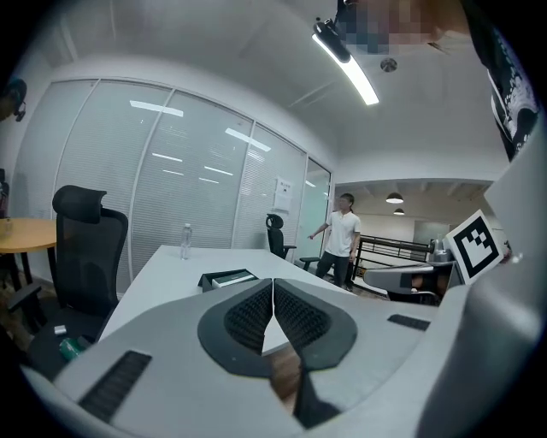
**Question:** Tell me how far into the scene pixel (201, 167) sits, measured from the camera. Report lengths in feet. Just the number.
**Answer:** 4.0

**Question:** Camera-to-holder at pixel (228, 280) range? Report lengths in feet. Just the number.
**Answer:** 1.5

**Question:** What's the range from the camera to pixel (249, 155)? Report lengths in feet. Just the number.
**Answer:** 5.0

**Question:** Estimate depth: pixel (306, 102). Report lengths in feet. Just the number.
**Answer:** 6.0

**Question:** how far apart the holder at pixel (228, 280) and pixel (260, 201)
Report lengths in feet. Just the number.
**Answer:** 4.2

